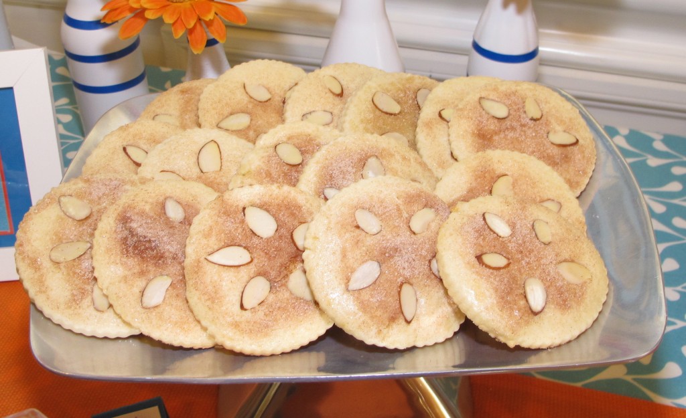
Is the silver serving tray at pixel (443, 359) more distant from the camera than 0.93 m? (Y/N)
N
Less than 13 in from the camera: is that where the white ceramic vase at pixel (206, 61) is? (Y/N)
N
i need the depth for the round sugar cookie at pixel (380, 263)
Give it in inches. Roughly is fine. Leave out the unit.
19
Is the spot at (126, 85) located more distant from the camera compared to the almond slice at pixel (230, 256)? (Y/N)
Y
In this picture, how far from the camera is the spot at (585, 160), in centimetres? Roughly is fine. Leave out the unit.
56
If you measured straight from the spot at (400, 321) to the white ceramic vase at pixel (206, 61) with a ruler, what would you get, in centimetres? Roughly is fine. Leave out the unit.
28
